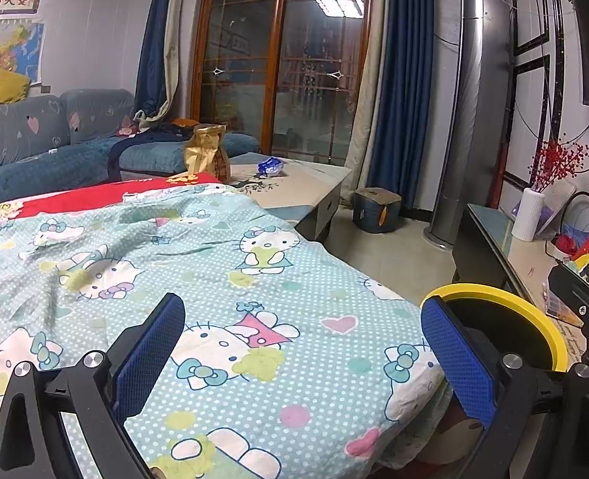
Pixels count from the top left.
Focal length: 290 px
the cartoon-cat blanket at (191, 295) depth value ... 30.2 cm
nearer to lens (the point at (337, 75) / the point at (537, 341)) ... the point at (537, 341)
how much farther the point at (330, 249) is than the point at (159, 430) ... 150.8 cm
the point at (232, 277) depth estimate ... 33.1 cm
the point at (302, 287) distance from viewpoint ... 33.5 cm
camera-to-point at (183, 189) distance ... 59.4 cm
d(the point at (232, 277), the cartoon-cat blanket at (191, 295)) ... 5.2 cm
